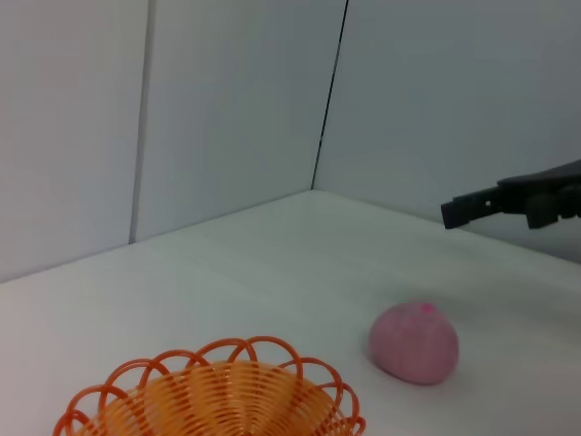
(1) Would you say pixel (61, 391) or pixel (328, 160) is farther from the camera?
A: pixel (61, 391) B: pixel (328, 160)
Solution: B
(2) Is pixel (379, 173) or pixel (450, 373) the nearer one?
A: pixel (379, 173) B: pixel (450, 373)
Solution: B
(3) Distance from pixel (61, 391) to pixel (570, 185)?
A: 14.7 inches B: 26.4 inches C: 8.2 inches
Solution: A
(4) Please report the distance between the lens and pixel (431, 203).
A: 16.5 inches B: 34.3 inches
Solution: B
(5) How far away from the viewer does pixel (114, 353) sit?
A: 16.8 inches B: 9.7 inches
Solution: A
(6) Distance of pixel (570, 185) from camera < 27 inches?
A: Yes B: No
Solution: A
